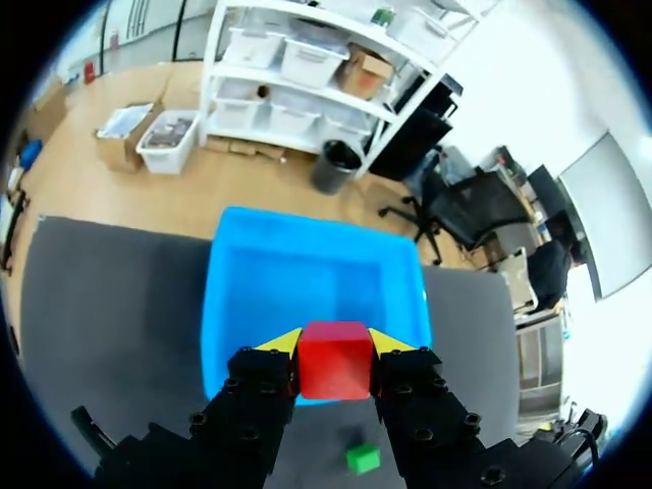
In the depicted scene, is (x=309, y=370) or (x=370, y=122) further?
(x=370, y=122)

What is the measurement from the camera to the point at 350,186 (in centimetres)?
144.5

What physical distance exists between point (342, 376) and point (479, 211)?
1199mm

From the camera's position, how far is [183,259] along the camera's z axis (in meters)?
0.204

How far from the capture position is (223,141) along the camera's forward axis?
3.554 ft

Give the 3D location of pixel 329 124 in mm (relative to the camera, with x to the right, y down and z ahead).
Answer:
(-33, -716, 1091)

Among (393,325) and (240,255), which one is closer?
(240,255)

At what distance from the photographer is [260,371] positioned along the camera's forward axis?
72 millimetres

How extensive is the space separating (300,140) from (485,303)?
1.251 metres

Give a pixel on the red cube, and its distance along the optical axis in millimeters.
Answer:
[335,361], 91 millimeters

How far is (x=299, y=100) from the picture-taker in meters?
1.060

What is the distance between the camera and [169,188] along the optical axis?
0.889 metres

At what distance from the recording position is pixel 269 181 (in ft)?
3.881

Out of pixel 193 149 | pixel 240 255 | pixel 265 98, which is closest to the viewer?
pixel 240 255

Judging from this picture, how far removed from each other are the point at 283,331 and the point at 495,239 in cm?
245.9

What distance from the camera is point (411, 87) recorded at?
111.0 centimetres

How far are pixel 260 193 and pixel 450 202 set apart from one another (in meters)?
1.033

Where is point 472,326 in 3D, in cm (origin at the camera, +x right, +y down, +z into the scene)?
(28.8, 16.3, 36.5)
